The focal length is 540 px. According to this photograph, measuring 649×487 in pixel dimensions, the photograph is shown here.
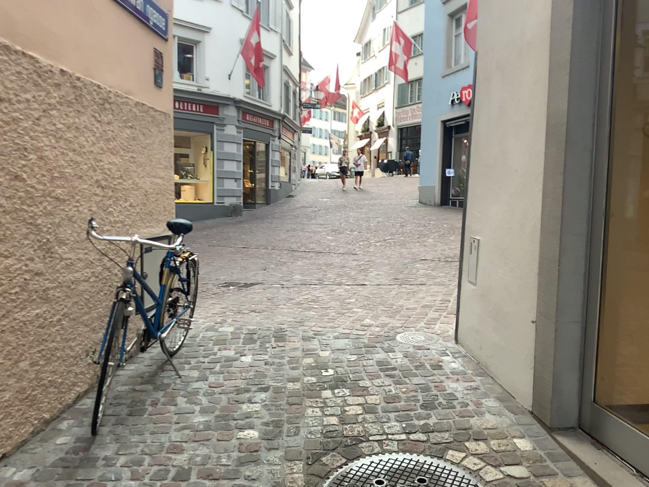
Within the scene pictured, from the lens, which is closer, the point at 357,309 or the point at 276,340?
the point at 276,340

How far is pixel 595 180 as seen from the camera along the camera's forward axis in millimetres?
2543

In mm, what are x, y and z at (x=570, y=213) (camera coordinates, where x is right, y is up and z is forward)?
(1145, 140, 2451)

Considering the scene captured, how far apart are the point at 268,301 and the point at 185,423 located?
217 cm

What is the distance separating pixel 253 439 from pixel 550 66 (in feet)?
7.26

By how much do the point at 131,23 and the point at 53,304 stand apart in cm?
201

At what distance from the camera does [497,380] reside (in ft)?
10.1

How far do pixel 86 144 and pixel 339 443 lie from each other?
2126mm

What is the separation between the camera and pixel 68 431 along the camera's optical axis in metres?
2.60

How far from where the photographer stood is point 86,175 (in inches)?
120

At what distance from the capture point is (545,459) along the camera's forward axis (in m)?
2.32

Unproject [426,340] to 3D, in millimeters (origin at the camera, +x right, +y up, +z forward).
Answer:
(746, -672, 3758)

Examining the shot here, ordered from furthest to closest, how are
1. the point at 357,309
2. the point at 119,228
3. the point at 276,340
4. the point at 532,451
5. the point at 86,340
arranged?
the point at 357,309, the point at 276,340, the point at 119,228, the point at 86,340, the point at 532,451

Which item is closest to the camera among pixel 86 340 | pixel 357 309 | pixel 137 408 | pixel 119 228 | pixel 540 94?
pixel 540 94

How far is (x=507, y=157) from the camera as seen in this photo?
2975 mm

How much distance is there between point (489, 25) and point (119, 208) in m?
2.55

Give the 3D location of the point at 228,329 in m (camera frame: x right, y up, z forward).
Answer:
(-0.69, -0.65, 4.09)

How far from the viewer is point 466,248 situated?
355cm

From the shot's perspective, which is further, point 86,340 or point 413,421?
point 86,340

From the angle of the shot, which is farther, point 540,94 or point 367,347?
point 367,347

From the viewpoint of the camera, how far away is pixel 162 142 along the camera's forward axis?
167 inches

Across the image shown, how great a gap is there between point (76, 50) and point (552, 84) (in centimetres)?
245

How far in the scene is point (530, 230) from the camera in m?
2.70
